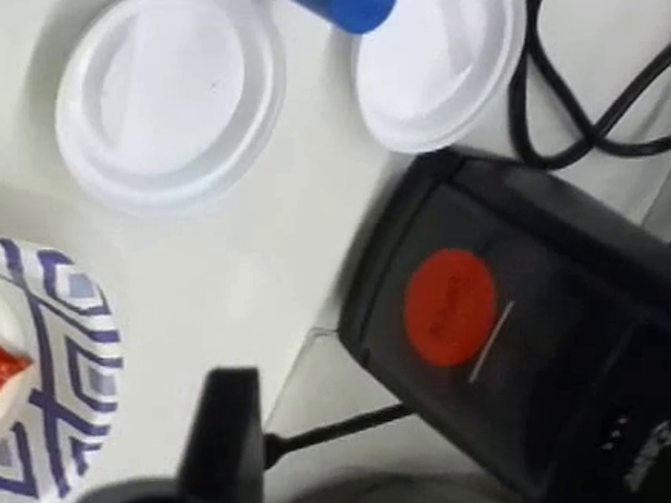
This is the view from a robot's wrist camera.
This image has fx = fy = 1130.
**Question:** What's the distance from my viewpoint to the surface at <456, 114>? Tell me briefly.
**Answer:** 517 mm, roughly.

**Question:** camera to the surface at <279, 208> distance pls
Tell me briefly.
**Answer:** I'd say 495 mm.

**Question:** Is the surface at <630, 262> in front of the surface at <479, 488>, as seen from the camera? Yes or no?
**Answer:** yes

**Question:** The surface at <650, 445> — depth? Tell me briefly.
**Answer:** That's 425 mm.

**Question:** Given 1000 mm, is the surface at <371, 89> nearer the camera than that? Yes or no?
**Answer:** yes

**Question:** Camera distance of the surface at <114, 437>? Tell me briefly.
**Answer:** Looks like 504 mm.

